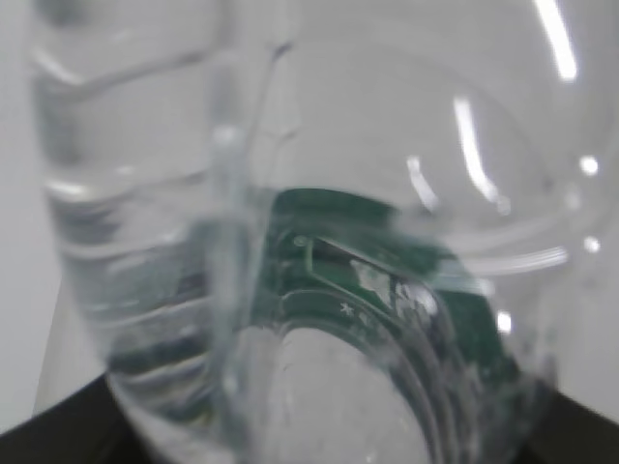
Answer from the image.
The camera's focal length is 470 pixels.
How much farther from the camera is pixel [67, 74] than pixel [515, 428]? A rough figure will do.
Answer: 261 mm
How much farther from the camera is pixel [6, 50] than pixel [550, 438]? A rough figure will do.
Answer: 283 mm
How much farther from the camera is pixel [10, 156] than pixel [508, 445]? A rough figure will do.
Answer: 292 mm
Depth estimate for pixel [597, 420], please. A rough figure will do.
Answer: 69 mm
